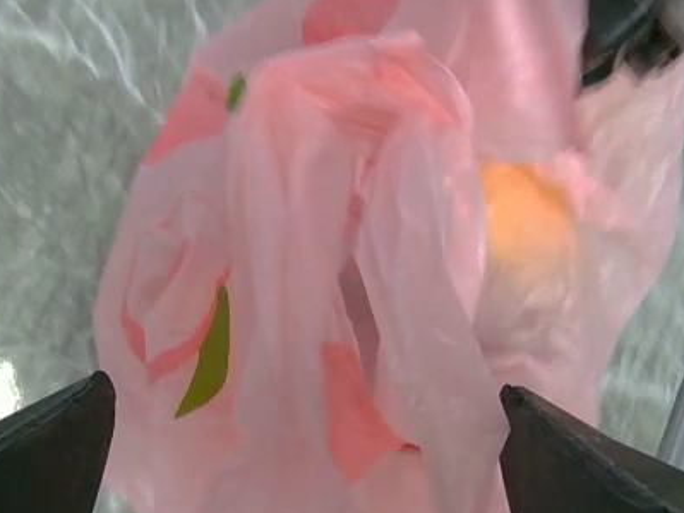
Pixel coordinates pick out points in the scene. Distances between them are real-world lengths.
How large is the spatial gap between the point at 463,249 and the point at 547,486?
0.166ft

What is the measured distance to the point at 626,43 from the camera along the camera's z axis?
18.2 centimetres

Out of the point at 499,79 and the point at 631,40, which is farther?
the point at 631,40

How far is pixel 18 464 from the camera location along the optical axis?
102 millimetres

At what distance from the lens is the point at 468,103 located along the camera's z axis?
144mm

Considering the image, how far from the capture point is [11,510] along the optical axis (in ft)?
0.326

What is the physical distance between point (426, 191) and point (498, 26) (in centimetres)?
3.5

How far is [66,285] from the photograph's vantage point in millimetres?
303

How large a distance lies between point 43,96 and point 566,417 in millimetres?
280

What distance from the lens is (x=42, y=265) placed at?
300 mm

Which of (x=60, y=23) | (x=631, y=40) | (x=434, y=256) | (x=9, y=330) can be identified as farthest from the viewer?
(x=60, y=23)

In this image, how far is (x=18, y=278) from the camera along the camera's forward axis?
0.296 metres

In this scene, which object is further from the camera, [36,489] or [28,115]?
[28,115]

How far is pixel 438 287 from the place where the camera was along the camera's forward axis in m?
0.139

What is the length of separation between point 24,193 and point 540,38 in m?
0.245

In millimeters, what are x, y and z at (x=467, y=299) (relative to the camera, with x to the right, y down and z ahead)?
(26, 9, 140)

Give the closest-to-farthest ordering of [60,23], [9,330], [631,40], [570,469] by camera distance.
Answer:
1. [570,469]
2. [631,40]
3. [9,330]
4. [60,23]

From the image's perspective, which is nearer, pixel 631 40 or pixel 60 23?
pixel 631 40

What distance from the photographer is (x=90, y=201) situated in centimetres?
31.1

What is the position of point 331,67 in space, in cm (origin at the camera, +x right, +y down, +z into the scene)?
(-0.2, -4.0, 14.9)

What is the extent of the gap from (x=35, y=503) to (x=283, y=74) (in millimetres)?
100

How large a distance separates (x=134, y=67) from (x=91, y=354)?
13.8 cm

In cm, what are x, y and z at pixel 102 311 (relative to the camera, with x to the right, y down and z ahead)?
(-10.8, 2.5, 29.9)
